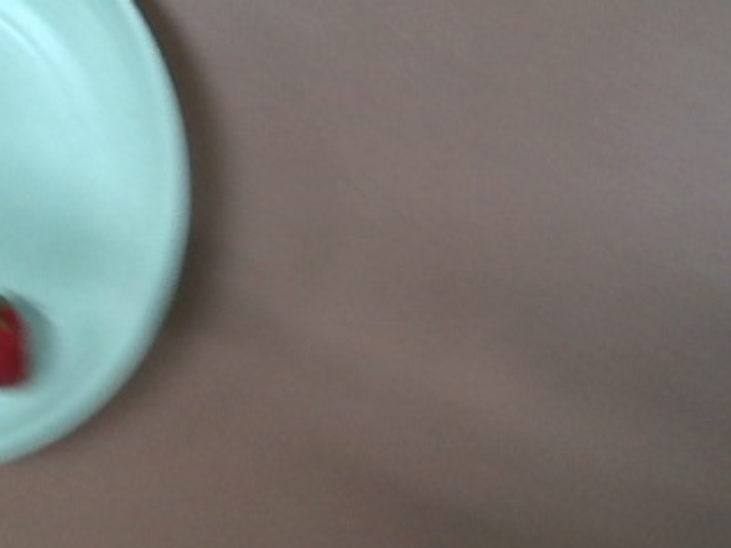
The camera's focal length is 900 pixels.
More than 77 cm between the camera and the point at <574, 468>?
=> no
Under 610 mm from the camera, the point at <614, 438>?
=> yes
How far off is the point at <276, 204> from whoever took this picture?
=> 29.3 cm
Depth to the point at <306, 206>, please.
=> 29.3 cm
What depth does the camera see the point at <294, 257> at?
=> 29.7 cm
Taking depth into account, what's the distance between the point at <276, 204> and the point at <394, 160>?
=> 4.1 cm
